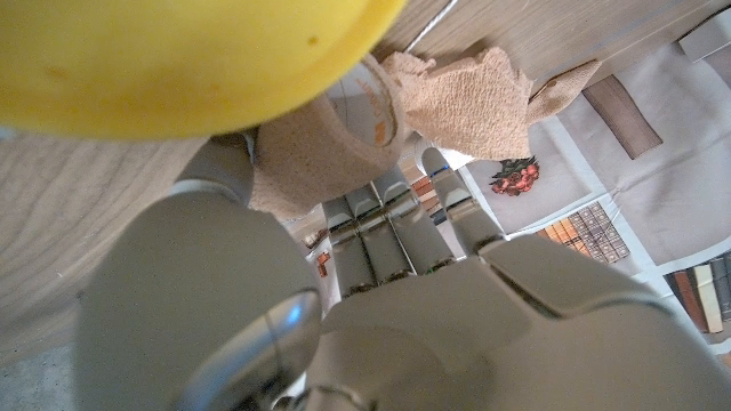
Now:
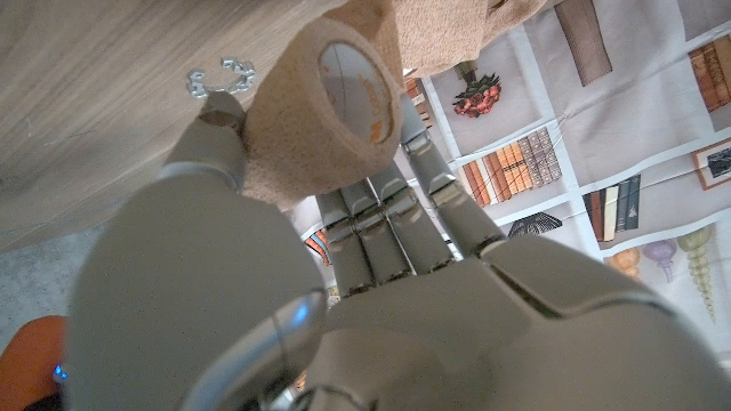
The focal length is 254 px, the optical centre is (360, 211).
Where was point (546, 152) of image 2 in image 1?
[604, 227]
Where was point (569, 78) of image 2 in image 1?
[613, 152]
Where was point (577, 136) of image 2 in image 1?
[638, 209]
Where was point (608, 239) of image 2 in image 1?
[715, 330]
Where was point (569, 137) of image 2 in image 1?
[629, 211]
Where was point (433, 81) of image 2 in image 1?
[467, 166]
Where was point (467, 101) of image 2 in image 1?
[505, 180]
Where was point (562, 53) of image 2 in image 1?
[600, 130]
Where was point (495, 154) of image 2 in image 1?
[544, 231]
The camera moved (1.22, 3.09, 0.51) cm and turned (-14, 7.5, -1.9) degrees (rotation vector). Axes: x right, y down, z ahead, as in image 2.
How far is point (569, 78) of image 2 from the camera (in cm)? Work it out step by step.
Match in image 1: (613, 152)
Lens distortion: small, but non-square pixels can throw off triangulation
Depth ~ 49.2 cm
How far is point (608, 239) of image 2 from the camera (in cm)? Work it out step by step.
Match in image 1: (715, 330)
Lens distortion: small, but non-square pixels can throw off triangulation
Depth ~ 54.0 cm
